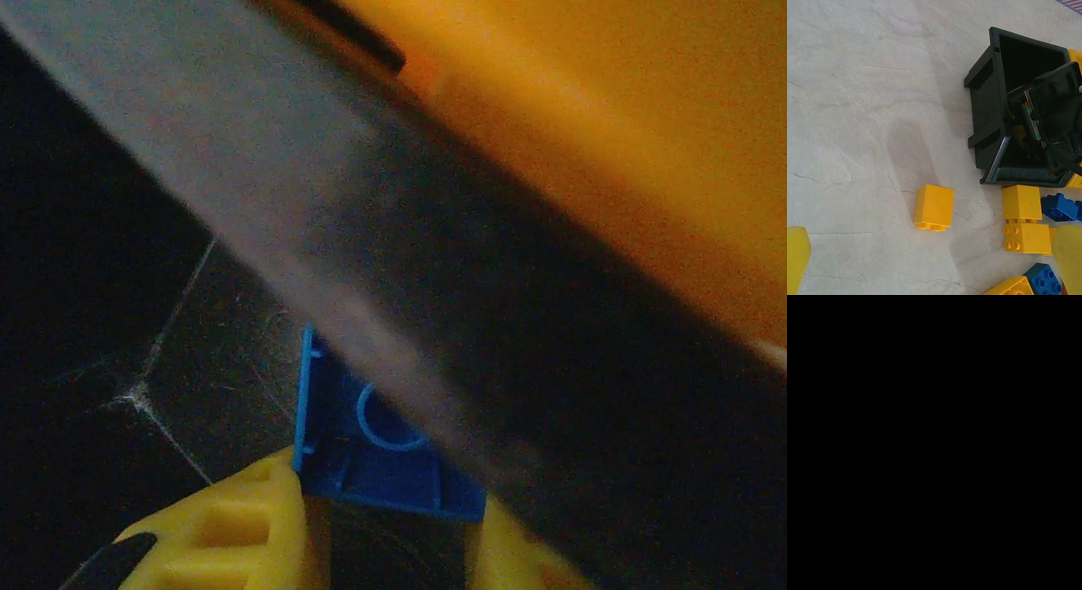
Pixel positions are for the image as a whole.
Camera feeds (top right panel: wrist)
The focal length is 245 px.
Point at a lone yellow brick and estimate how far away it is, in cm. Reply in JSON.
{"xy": [934, 207], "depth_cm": 24.3}
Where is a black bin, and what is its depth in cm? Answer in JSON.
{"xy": [985, 115], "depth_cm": 29.4}
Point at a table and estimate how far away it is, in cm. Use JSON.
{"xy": [827, 90], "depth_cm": 27.8}
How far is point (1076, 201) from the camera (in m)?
0.336
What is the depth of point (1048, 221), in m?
0.320
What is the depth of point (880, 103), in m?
0.295
